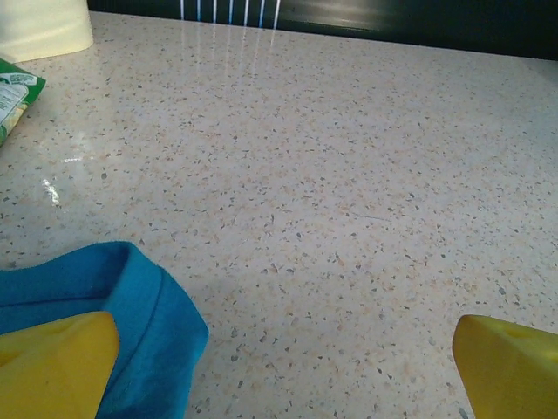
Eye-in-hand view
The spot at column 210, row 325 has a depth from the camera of 6.4in.
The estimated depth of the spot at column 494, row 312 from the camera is 7.7in.
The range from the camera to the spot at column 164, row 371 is 5.6in.
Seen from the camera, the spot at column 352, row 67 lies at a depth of 14.6in.
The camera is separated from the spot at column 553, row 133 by 14.0in.
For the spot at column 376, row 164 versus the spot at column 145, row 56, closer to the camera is the spot at column 376, row 164.
